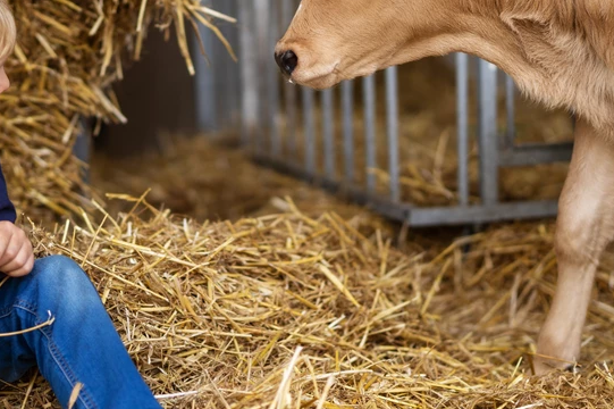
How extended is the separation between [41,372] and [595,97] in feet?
6.16

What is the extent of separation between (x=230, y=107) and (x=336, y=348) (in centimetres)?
412

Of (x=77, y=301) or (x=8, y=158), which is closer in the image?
(x=77, y=301)

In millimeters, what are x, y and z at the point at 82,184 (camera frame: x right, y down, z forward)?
(-917, -81, 4703)

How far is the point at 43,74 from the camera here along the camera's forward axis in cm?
447

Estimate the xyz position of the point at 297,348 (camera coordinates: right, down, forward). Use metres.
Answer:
(-0.03, 0.40, 3.24)

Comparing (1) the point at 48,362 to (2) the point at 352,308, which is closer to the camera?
(1) the point at 48,362

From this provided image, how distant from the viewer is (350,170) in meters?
5.52

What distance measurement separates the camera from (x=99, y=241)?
3.63m

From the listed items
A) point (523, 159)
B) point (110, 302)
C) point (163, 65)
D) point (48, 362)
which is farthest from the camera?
point (163, 65)

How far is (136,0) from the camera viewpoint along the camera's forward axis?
4.33 m

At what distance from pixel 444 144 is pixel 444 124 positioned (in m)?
1.28

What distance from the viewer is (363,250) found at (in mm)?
4575

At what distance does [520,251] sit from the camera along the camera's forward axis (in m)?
4.91

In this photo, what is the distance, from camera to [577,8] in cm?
355

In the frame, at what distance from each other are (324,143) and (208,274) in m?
2.85

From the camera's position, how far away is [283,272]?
3933 millimetres

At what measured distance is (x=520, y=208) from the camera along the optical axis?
495 cm

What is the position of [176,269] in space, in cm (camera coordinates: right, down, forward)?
(-41, 21, 365)

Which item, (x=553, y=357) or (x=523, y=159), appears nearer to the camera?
(x=553, y=357)

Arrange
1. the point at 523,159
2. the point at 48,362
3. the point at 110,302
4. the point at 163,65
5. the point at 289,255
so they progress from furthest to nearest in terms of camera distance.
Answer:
the point at 163,65 → the point at 523,159 → the point at 289,255 → the point at 110,302 → the point at 48,362

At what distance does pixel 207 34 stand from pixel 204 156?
1127mm

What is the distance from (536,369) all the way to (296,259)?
0.89m
